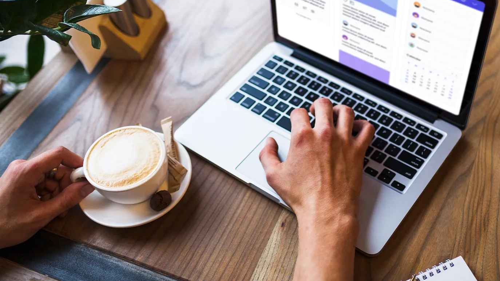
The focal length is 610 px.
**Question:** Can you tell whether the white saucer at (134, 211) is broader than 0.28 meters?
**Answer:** No.

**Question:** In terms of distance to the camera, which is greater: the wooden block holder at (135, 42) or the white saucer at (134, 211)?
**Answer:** The wooden block holder.

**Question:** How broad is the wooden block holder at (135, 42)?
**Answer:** 0.107 meters.

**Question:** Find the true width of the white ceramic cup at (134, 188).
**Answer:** 0.111 meters.

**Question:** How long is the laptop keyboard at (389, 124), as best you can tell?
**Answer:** 0.267 meters.

